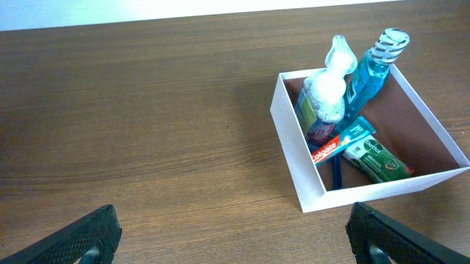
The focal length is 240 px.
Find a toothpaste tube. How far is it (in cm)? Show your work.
Pixel: (366, 153)
Endpoints: (367, 175), (388, 150)
Size in the image = √((388 − 367)² + (175 − 150)²) = 33 px
Real size ≈ 5.2 cm
Distance = focal length × real size / size in the image = 240 × 5.2 / 33 = 37.8 cm
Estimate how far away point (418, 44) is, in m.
0.56
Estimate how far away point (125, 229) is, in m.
0.32
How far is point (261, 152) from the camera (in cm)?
39.4
